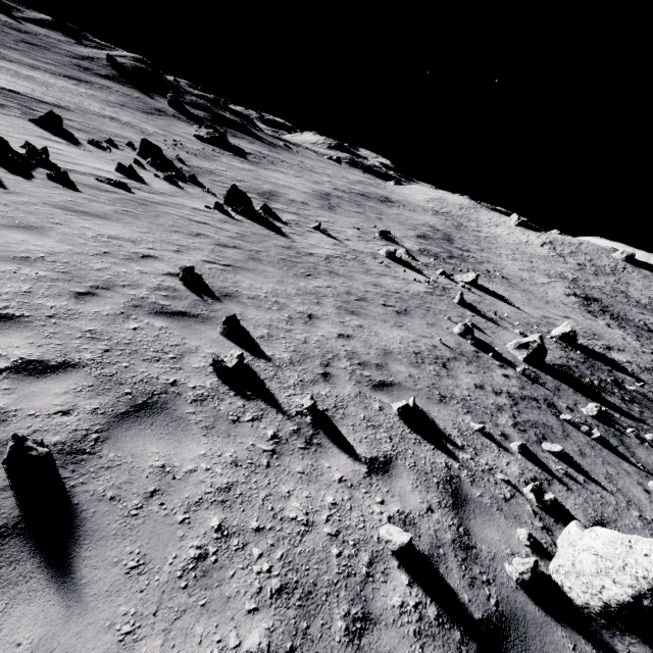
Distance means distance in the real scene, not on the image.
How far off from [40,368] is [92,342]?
2.49 ft

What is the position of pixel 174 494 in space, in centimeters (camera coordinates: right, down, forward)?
(-133, 147, 286)

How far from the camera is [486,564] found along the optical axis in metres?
3.61

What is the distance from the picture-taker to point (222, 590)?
7.80 feet

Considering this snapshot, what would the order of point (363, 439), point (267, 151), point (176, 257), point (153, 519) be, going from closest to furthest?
point (153, 519) < point (363, 439) < point (176, 257) < point (267, 151)

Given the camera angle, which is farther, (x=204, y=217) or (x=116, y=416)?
(x=204, y=217)

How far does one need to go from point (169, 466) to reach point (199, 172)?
29.1m

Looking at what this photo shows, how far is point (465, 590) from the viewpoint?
321 centimetres

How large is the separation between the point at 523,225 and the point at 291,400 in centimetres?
8694

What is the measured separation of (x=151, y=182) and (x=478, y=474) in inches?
798

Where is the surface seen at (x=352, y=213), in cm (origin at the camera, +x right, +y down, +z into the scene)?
(294, -1272, 3684)

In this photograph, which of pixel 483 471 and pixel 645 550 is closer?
pixel 645 550

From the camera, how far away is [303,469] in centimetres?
373

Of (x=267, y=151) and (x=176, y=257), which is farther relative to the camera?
(x=267, y=151)

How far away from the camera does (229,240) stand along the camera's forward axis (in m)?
12.3

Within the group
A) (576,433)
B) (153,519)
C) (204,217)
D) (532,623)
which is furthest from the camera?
(204,217)

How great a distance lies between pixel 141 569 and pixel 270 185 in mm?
36958

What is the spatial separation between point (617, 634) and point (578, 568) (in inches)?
22.8

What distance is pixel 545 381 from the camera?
12.5 m

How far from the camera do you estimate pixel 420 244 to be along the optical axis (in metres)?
33.9

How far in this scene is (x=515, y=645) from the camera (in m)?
2.95

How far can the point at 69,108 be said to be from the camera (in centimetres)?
3155

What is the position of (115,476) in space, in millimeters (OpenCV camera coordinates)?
(-1794, 1281, 2779)
